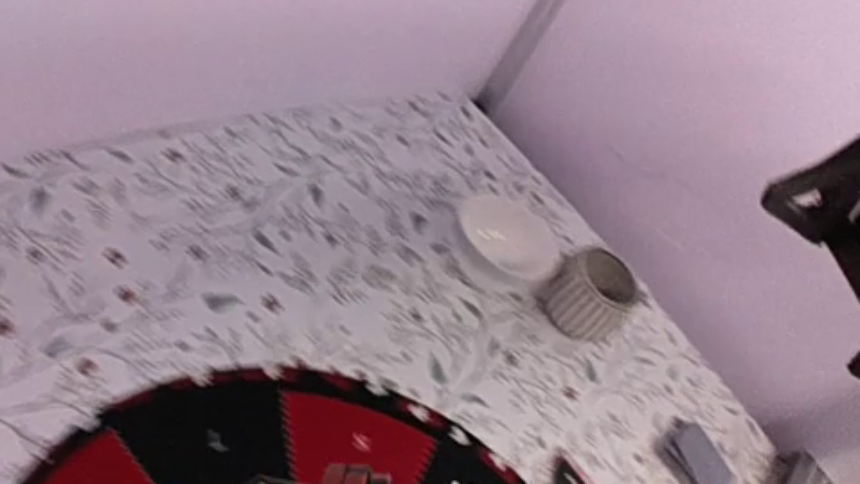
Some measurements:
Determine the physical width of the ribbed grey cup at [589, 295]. 8.7 cm
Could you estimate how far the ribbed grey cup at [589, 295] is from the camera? 61.2 cm
